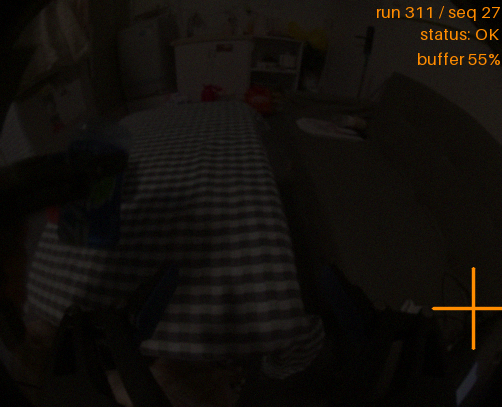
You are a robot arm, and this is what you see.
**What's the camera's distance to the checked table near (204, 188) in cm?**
The checked table near (204, 188) sits about 25.0 cm away.

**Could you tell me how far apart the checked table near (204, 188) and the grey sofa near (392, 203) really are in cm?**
That's roughly 64.3 cm.

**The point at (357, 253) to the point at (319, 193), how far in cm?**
Looks like 23.3 cm.

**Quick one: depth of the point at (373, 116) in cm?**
82.8 cm, roughly.

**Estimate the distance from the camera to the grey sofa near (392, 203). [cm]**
It's 55.6 cm away.

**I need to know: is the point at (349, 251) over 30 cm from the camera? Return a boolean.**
true

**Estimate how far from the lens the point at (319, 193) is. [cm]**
Roughly 58.9 cm from the viewpoint.

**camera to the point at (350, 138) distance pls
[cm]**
Somewhere near 82.6 cm.

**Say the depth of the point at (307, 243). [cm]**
The depth is 73.8 cm.

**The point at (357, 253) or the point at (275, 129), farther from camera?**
I think the point at (275, 129).

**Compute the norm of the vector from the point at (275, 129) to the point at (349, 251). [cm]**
The distance is about 130.6 cm.

